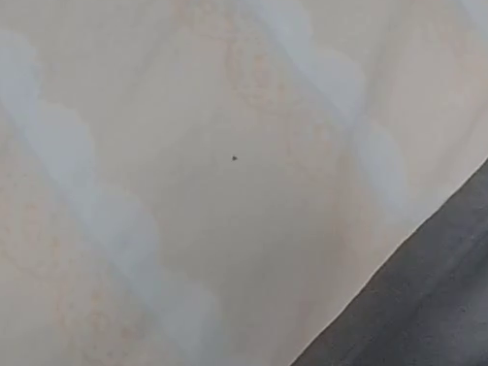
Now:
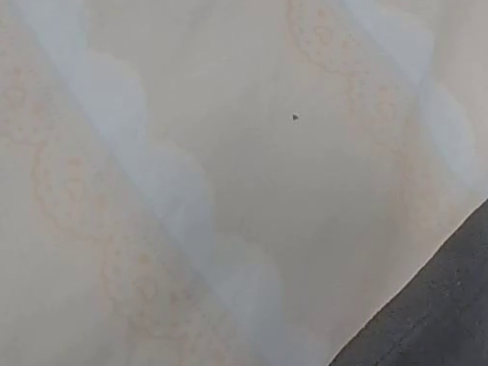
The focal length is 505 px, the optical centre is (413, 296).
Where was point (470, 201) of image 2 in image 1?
[403, 230]
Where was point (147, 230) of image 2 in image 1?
[99, 268]
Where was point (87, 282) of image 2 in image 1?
[45, 318]
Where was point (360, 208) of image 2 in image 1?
[297, 241]
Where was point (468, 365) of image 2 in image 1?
out of view
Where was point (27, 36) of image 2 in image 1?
out of view
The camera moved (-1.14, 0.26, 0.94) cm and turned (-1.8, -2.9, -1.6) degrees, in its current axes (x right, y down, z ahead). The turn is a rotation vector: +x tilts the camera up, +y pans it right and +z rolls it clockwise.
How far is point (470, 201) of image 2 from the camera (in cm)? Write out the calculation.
Same point in image 1: (403, 230)
Lens distortion: small
Without the rotation = (403, 230) rotated by (1.8, 2.9, 1.6) degrees = (431, 214)
Shift in x = 431 - 470 = -39 px
Pixels from centre = 431 - 413 = 18 px
Depth = (focal length × move right - pixels from centre × move ahead) / shift = (505 × (-1.14) - 18 × 0.94) / (-39) = (-575.7 - 16.92) / (-39) = -592.62 / (-39) = 15.2 cm
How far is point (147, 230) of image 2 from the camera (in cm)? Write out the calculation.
Same point in image 1: (99, 268)
Lens distortion: too large to triangulate
Estimated depth ≈ 11.1 cm
